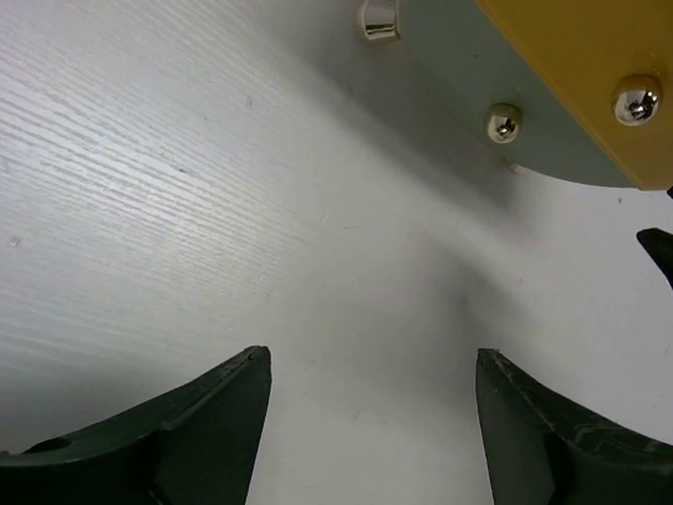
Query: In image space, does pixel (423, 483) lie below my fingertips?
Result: Yes.
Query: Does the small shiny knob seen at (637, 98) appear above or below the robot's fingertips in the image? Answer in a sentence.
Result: The small shiny knob seen at (637, 98) appears above the robot's fingertips in the image.
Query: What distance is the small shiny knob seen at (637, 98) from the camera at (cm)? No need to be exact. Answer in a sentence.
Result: The image puts the small shiny knob seen at (637, 98) at a depth of 22 cm.
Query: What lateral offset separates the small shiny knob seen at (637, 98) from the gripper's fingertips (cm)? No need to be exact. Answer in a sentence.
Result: The left/right gap between the gripper fingers and the small shiny knob seen at (637, 98) measures 12 cm right.
